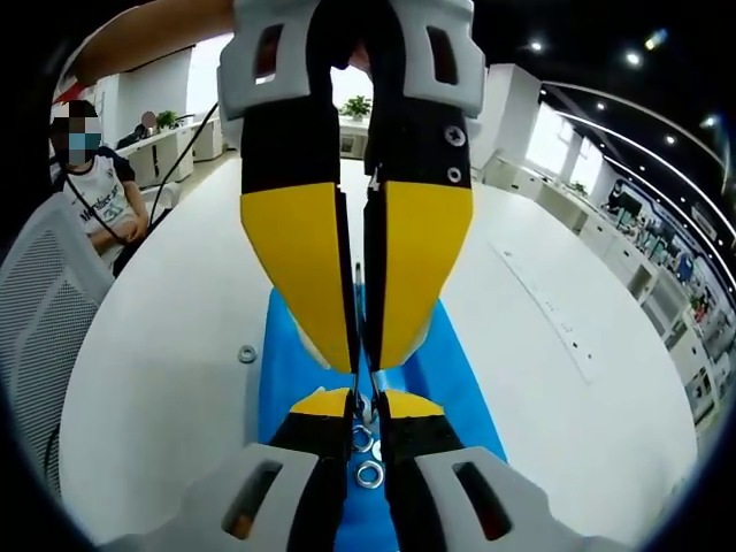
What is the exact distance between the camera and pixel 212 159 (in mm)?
3100

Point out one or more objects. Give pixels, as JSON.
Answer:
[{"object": "slender metal tweezers", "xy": [358, 303]}]

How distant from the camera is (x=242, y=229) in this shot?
301 mm

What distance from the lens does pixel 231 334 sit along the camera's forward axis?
0.18 m

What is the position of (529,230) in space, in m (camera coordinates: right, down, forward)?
(0.402, -0.128, 0.510)

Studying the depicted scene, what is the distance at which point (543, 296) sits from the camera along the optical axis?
302 mm

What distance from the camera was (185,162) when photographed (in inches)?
90.83

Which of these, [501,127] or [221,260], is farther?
[501,127]

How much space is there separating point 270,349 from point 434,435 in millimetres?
101

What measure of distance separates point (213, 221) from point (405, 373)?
1.106ft

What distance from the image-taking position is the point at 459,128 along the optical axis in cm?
4.7

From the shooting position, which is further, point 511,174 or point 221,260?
point 511,174

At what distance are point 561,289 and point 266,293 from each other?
1.470ft

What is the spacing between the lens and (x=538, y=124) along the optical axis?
302.5cm

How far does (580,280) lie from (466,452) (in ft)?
1.75

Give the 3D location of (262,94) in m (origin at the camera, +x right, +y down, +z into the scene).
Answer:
(-0.025, -0.044, 0.041)

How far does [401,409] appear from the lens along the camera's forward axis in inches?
3.31
